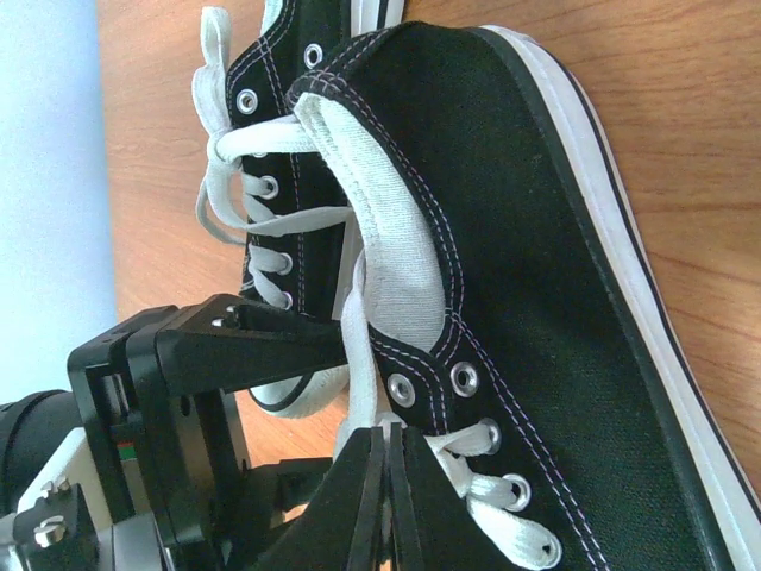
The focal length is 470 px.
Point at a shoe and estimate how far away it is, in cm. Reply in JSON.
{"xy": [503, 308], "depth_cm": 12.8}
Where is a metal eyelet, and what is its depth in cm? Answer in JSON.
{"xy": [464, 375], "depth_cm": 13.2}
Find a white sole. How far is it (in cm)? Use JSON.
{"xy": [728, 490], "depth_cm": 10.6}
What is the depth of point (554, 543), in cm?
12.1
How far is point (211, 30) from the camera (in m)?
0.222
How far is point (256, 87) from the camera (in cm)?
18.4
